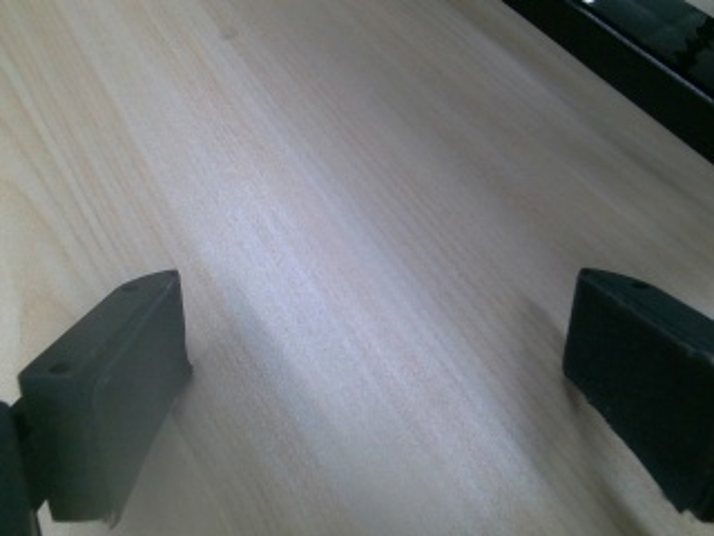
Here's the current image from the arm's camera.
| front-most of the surface at [108, 56], the surface at [465, 499] | the surface at [465, 499] |
| depth of the surface at [396, 190] | 12.5 centimeters |
| dist the surface at [108, 56] to the surface at [465, 499] | 15.8 centimeters |
| camera depth of the surface at [440, 257] | 11.6 centimeters |
| est. distance the surface at [491, 208] to the surface at [396, 190] | 2.4 centimeters |
| the surface at [491, 208] behind the surface at [657, 291] (depth) | 4.2 centimeters |
| the surface at [525, 447] distance from lens | 9.6 centimeters |
| range the surface at [525, 447] to the surface at [440, 257] | 4.4 centimeters |
